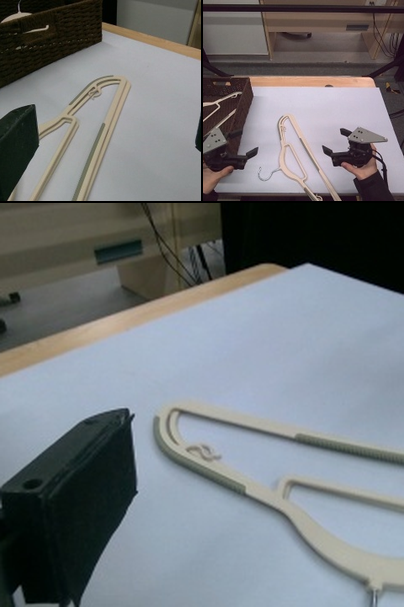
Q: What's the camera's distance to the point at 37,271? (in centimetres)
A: 139.3
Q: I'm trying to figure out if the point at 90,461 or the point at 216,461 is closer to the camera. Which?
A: point at 90,461
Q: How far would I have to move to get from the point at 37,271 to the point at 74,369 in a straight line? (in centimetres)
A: 113.3
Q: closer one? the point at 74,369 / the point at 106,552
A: point at 106,552
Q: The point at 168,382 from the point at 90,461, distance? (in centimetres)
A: 34.0
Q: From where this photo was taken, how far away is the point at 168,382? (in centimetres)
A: 41.3
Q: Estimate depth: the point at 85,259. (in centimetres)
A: 147.2
